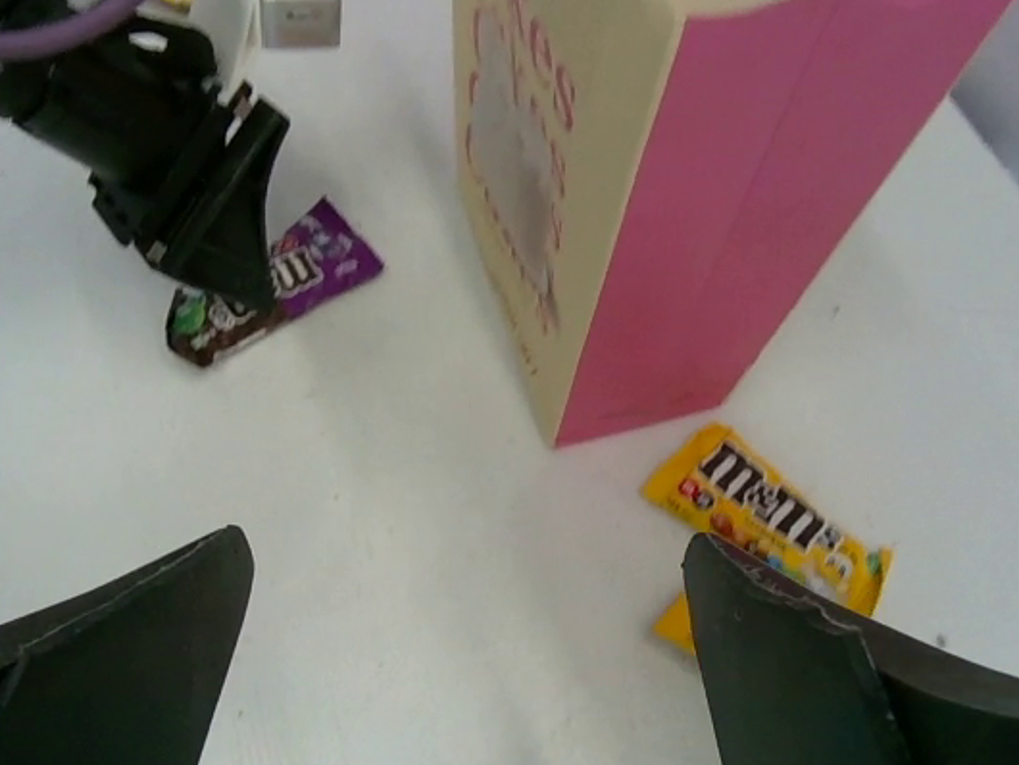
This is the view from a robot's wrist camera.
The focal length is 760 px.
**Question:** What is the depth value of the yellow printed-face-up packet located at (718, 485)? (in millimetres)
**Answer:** about 414 millimetres

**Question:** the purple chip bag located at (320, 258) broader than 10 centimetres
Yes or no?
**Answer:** no

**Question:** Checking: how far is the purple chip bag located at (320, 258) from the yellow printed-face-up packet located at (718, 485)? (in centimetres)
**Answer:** about 27.5 centimetres

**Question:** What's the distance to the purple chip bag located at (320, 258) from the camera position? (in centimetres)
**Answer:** about 46.6 centimetres

